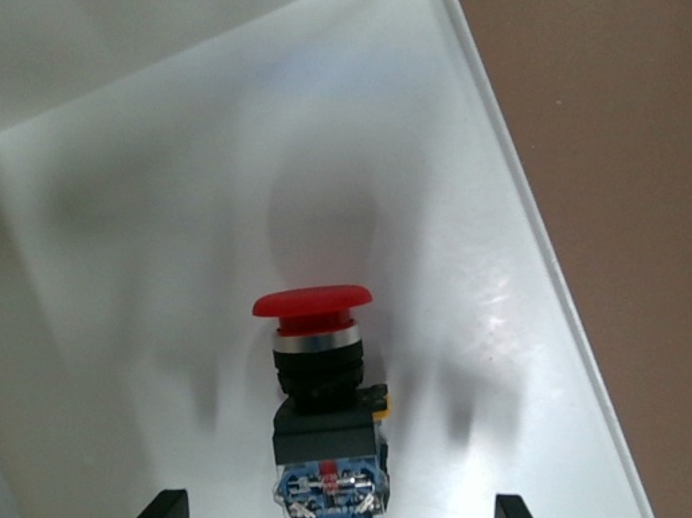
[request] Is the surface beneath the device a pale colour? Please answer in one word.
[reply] Yes
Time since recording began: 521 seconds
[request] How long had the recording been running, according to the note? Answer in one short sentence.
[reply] The recording had been running for 521 seconds.
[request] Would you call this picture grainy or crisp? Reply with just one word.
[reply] Grainy
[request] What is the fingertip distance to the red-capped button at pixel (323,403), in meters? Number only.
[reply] 0.034
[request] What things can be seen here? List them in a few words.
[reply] Push button switch, white tray, gripper tips, brown surface
